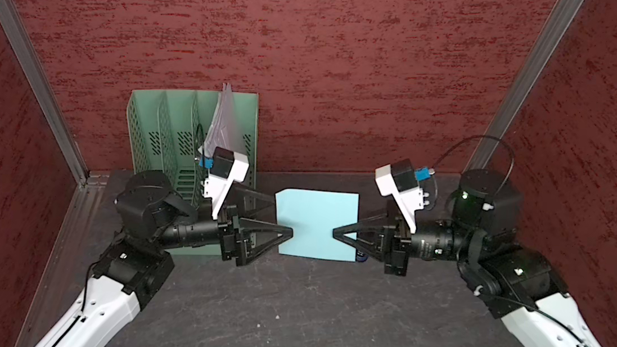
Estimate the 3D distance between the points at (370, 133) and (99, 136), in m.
0.776
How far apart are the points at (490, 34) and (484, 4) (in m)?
0.079
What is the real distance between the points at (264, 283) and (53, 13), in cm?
77.7
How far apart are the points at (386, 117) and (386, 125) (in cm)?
3.0
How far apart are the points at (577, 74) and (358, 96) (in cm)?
46.1
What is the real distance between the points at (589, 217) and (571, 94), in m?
0.269
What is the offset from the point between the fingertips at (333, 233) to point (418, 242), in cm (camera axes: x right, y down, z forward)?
10.4, 0.8, -5.2
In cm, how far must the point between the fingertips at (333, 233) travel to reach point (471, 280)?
18.6
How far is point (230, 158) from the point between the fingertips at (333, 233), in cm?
18.9
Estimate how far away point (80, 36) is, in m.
0.940
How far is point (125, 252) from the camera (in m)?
0.541
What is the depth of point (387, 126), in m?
1.142
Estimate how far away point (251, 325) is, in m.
0.928
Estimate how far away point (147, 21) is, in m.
0.910
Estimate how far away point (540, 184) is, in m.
0.975
